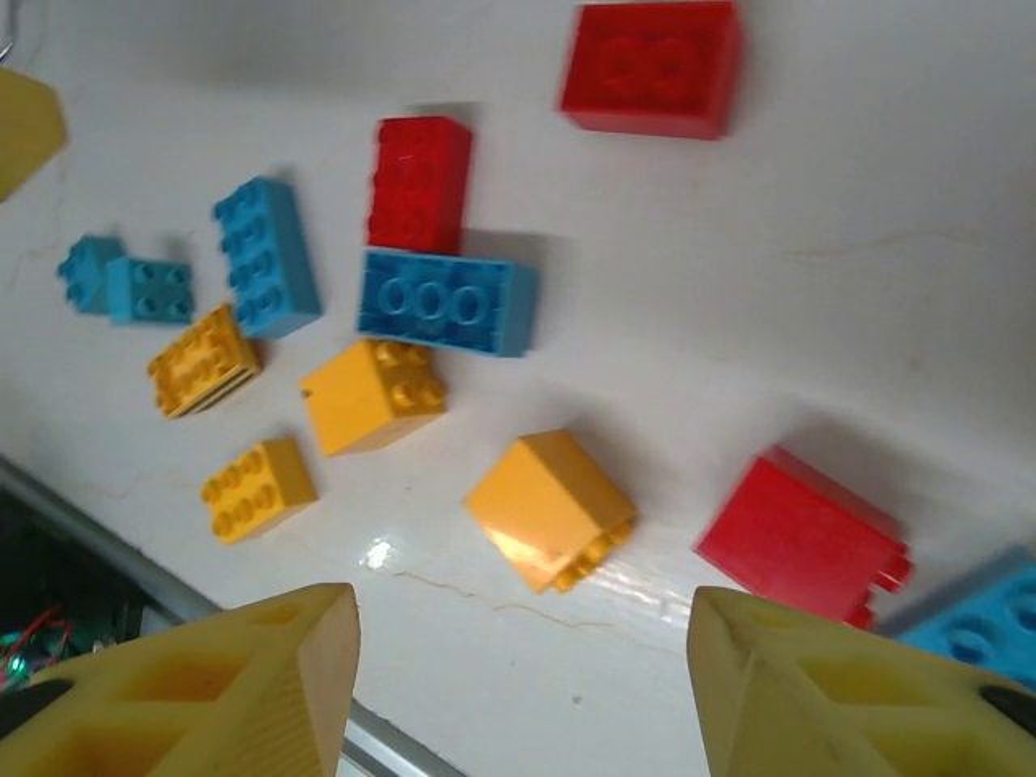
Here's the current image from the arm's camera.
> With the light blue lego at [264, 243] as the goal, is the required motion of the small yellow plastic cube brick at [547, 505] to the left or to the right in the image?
left
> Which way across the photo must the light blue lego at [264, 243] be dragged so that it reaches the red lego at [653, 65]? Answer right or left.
right
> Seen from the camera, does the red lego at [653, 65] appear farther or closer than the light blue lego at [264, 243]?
closer
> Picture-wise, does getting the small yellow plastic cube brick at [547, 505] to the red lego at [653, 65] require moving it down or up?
up
